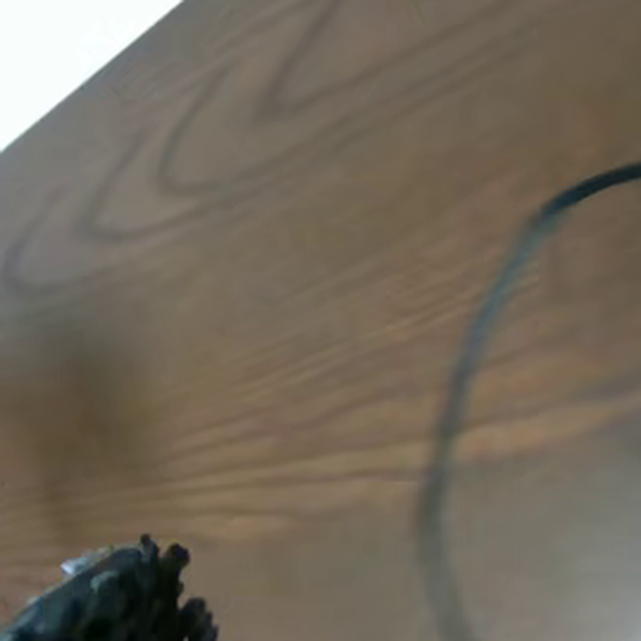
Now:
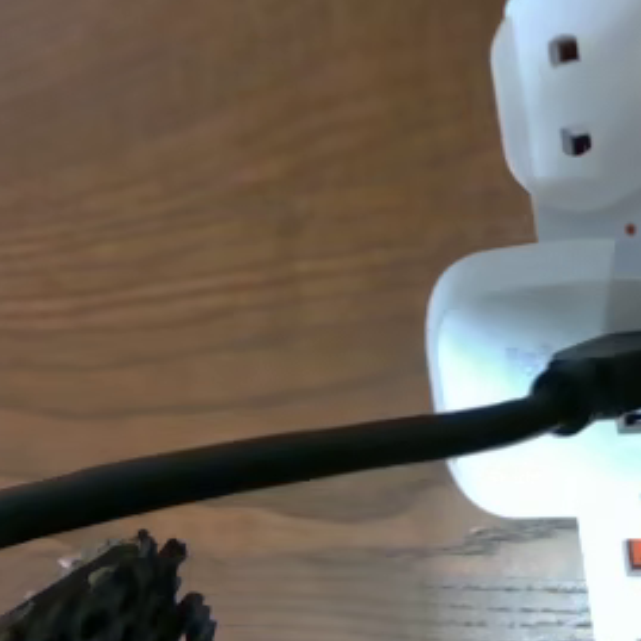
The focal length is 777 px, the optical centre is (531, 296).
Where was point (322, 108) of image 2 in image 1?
[564, 157]
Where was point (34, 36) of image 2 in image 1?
[377, 168]
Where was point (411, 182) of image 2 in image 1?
[624, 181]
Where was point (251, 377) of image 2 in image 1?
[544, 324]
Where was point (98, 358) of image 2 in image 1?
[440, 346]
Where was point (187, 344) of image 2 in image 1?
[499, 318]
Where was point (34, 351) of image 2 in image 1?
[395, 356]
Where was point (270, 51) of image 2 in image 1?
[527, 135]
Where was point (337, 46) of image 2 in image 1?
[566, 122]
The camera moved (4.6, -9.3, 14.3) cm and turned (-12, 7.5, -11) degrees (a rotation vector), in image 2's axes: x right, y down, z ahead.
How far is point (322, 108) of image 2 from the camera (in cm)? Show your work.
Match in image 1: (564, 157)
Lens distortion: small
Corrected for the turn = (564, 157) rotated by (12, -7.5, 11) degrees = (505, -20)
Parallax in x = 505 - 322 = 183 px
Pixels from centre = 505 - 531 = -26 px
Depth = (focal length * move right - pixels from centre * move ahead) / parallax = (777 * 4.6 - (-26) * 14.3) / 183 = (3574.2 - (-371.8)) / 183 = 3946 / 183 = 21.6 cm
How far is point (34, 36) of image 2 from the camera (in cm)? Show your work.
Match in image 1: (377, 168)
Lens distortion: small
Corrected for the turn = (377, 168) rotated by (12, -7.5, 11) degrees = (301, -56)
Parallax in x = 301 - 34 = 267 px
Pixels from centre = 301 - 531 = -230 px
Depth = (focal length * move right - pixels from centre * move ahead) / parallax = (777 * 4.6 - (-230) * 14.3) / 267 = (3574.2 - (-3289)) / 267 = 6863.2 / 267 = 25.7 cm
